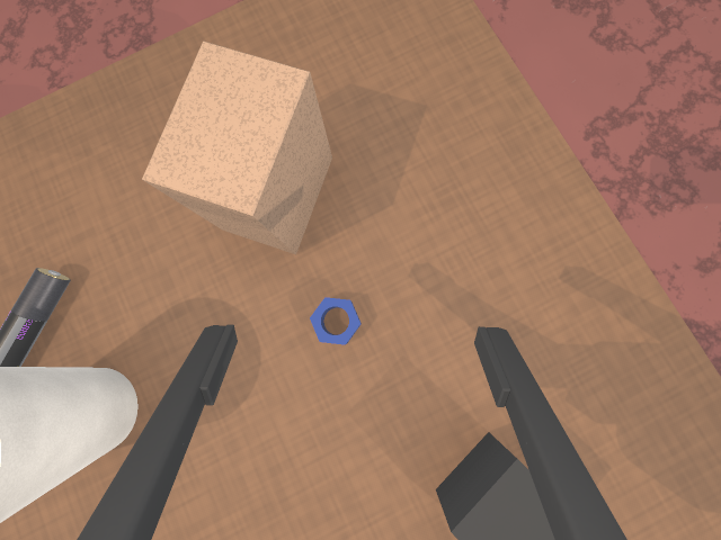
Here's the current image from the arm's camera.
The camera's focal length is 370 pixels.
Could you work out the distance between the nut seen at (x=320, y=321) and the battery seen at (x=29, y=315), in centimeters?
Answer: 17.2 centimeters.
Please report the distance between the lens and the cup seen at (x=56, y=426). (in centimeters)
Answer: 16.0 centimeters.
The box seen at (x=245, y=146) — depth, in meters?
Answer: 0.156 meters.
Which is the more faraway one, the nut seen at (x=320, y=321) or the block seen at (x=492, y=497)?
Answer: The nut.
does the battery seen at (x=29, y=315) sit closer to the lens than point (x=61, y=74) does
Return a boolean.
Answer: True
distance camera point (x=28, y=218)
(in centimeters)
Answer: 24.6 centimeters.
